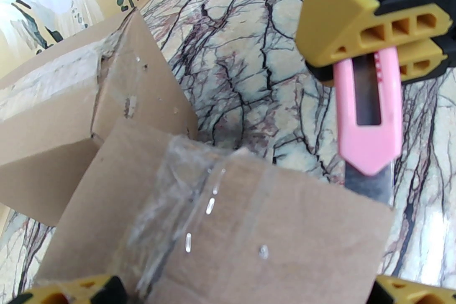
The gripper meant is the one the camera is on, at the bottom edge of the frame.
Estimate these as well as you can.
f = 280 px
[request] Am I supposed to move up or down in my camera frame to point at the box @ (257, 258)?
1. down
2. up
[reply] 2
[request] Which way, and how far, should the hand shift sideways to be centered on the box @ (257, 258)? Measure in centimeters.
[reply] 1.0cm right
